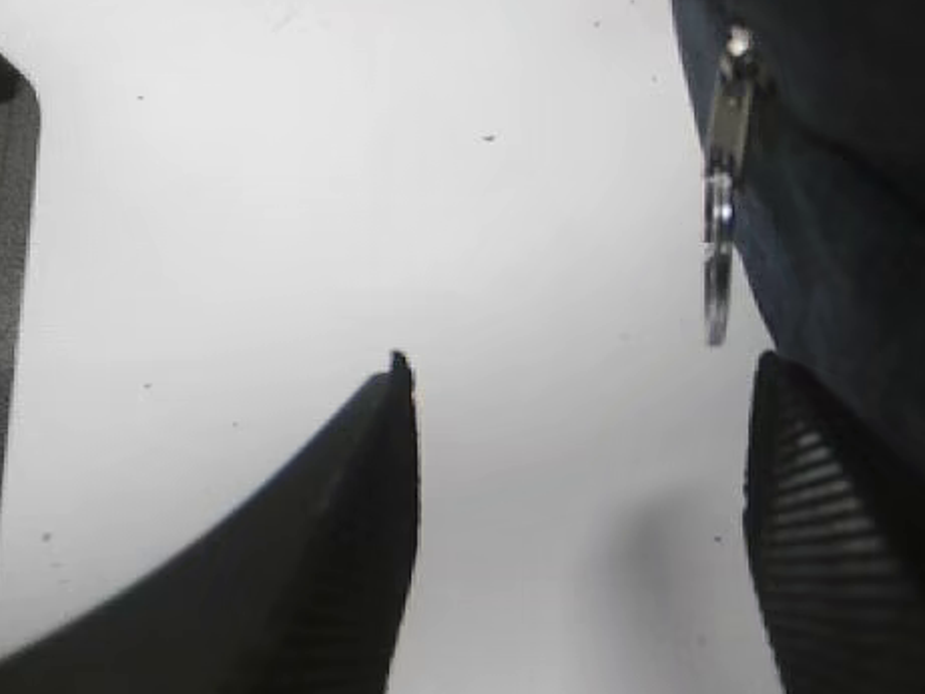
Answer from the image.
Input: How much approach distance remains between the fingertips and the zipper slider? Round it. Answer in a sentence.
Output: That'd be 1 cm.
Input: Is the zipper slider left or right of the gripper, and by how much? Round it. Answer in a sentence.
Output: It comes to 2 cm to the right.
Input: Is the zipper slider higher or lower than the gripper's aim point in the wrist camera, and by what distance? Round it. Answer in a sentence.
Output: Go 4 cm up.
